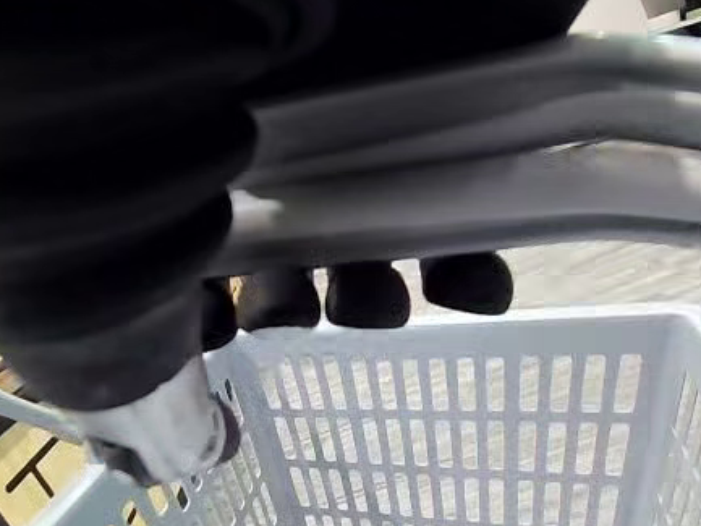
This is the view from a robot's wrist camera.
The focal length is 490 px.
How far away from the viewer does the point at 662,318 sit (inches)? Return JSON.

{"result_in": 9.9}

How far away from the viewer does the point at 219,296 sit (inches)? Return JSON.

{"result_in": 4.1}

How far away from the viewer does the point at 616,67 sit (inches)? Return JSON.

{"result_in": 2.8}

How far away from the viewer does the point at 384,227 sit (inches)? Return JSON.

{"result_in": 3.0}

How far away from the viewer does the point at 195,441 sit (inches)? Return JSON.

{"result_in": 3.0}

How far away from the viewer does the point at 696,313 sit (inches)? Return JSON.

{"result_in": 9.4}

